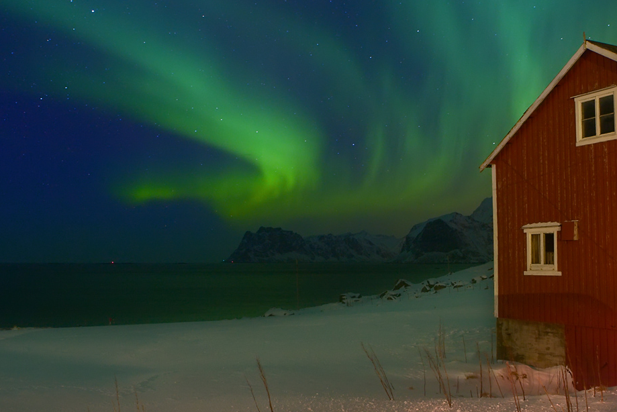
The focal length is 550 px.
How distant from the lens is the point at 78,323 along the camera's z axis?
57408mm

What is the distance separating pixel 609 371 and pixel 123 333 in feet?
66.1

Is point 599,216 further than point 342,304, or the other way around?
point 342,304

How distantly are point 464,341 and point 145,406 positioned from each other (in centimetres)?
1215

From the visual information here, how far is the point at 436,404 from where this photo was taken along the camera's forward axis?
10965mm

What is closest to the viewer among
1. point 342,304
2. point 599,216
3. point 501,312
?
point 599,216

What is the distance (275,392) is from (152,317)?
2083 inches

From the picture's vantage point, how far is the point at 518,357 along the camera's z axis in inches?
637

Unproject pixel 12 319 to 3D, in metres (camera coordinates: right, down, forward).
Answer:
(-33.41, 12.77, 61.42)

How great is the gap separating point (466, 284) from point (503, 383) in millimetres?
29092

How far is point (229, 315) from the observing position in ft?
208

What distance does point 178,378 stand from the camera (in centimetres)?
1513

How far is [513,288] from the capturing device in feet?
54.0

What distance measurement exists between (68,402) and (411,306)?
75.3 ft

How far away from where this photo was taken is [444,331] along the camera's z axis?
71.9 ft

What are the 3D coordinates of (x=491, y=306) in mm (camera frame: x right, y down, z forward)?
(9394, 5147, 27964)

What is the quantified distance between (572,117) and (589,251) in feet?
12.0

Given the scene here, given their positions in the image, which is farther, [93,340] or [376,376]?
[93,340]

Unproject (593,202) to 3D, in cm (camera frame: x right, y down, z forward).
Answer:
(743, -10, 1421)

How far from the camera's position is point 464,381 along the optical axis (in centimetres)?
1460

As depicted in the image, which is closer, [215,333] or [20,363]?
[20,363]

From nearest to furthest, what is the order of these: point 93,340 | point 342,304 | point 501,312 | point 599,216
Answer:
point 599,216 → point 501,312 → point 93,340 → point 342,304

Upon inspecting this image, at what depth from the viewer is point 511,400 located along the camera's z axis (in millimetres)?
11094
